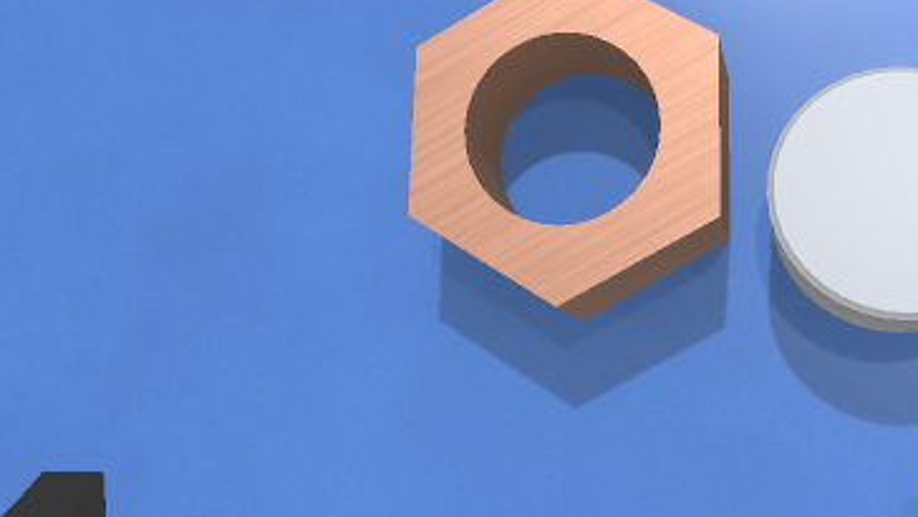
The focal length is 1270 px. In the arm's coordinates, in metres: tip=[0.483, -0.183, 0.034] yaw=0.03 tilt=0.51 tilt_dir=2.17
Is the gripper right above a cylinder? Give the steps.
Cylinder: pixel (904, 197)
Spot straight below the gripper: (564, 489)
Offset right in the picture ≈ 0.043 m
Offset up in the picture ≈ 0.033 m
Picture right, in the arm's axes = (cos(yaw), sin(yaw)) = (cos(0.03), sin(0.03)) = (1.000, 0.030)
Picture up, in the arm's axes = (-sin(yaw), cos(yaw)) = (-0.030, 1.000)
Move = offset right × picture right + offset up × picture up = 0.043 × (1.000, 0.030) + 0.033 × (-0.030, 1.000) = (0.042, 0.034) m
New position = tip + move = (0.483, -0.183) + (0.042, 0.034) = (0.525, -0.149) m
Distance to move = √(0.042² + 0.034²) = 0.054 m
Lined up (within 0.02 m)? 0.054 ≥ 0.02, so no
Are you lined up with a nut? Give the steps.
Nut: pixel (540, 54)
Spot straight below the gripper: (564, 489)
Offset right in the picture ≈ 0.001 m
Offset up in the picture ≈ 0.056 m
Picture right, in the arm's axes = (cos(yaw), sin(yaw)) = (cos(0.03), sin(0.03)) = (1.000, 0.030)
Picture up, in the arm's axes = (-sin(yaw), cos(yaw)) = (-0.030, 1.000)
Move = offset right × picture right + offset up × picture up = 0.001 × (1.000, 0.030) + 0.056 × (-0.030, 1.000) = (-0.001, 0.056) m
New position = tip + move = (0.483, -0.183) + (-0.001, 0.056) = (0.482, -0.127) m
Distance to move = √((-0.001)² + 0.056²) = 0.056 m
Lined up (within 0.02 m)? 0.056 ≥ 0.02, so no
